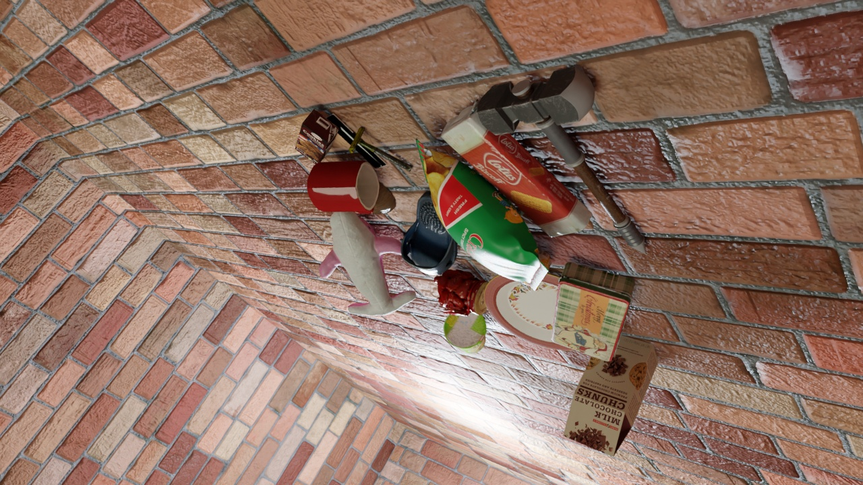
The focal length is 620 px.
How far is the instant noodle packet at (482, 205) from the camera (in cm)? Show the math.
Edges: (416, 139), (548, 271)
Actual span ~ 27.6 cm
Apparent span = sqrt((548 - 416)**2 + (271 - 139)**2) = 187 px
Depth = focal length * actual span / apparent span = 620 * 27.6 / 187 = 91.5 cm
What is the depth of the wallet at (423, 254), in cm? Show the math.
Edges: (425, 227), (425, 273)
Actual span ~ 9.7 cm
Apparent span = 273 - 227 = 46 px
Depth = focal length * actual span / apparent span = 620 * 9.7 / 46 = 130.7 cm
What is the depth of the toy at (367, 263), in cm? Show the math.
Edges: (355, 212), (356, 314)
Actual span ~ 21.6 cm
Apparent span = sqrt((356 - 355)**2 + (314 - 212)**2) = 102 px
Depth = focal length * actual span / apparent span = 620 * 21.6 / 102 = 131.3 cm
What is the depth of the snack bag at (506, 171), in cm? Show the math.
Edges: (455, 117), (578, 232)
Actual span ~ 22.6 cm
Apparent span = sqrt((578 - 455)**2 + (232 - 117)**2) = 168 px
Depth = focal length * actual span / apparent span = 620 * 22.6 / 168 = 83.4 cm
